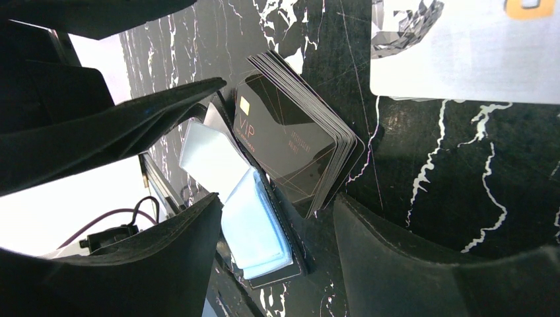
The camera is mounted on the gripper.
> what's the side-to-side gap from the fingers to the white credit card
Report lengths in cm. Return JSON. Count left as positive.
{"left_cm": -5.2}
